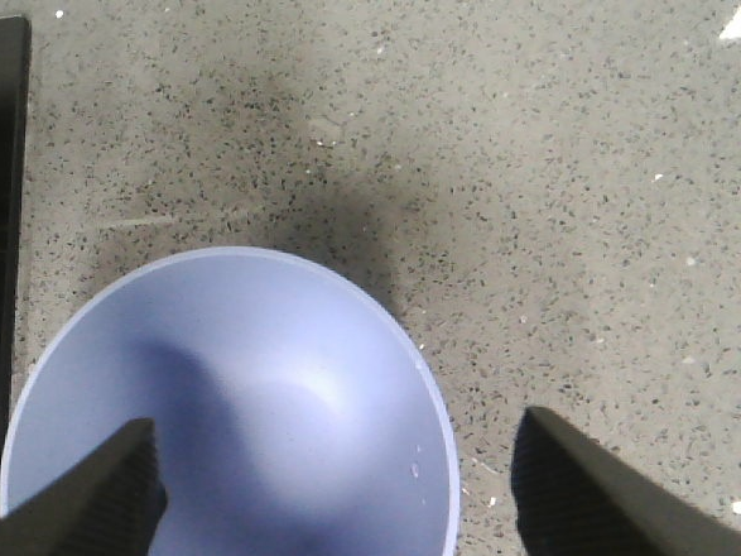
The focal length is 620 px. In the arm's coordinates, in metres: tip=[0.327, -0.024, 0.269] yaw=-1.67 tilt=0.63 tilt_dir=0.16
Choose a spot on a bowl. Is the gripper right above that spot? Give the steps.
Bowl: at (293, 403)
Where the gripper would land: (398, 450)
Offset right in the image ≈ -0.046 m
Offset up in the image ≈ 0.020 m
Image right, in the arm's axes = (cos(yaw), sin(yaw)) = (cos(-1.67), sin(-1.67)) = (-0.099, -0.995)
Image up, in the arm's axes = (-sin(yaw), cos(yaw)) = (0.995, -0.099)
Move = offset right × image right + offset up × image up = -0.046 × (-0.099, -0.995) + 0.020 × (0.995, -0.099) = (0.024, 0.044) m
Goal = tip + move = (0.327, -0.024) + (0.024, 0.044) = (0.351, 0.020) m
Length of the move = √(0.024² + 0.044²) = 0.050 m
Lined up (within 0.02 m)? 0.050 ≥ 0.02, so no
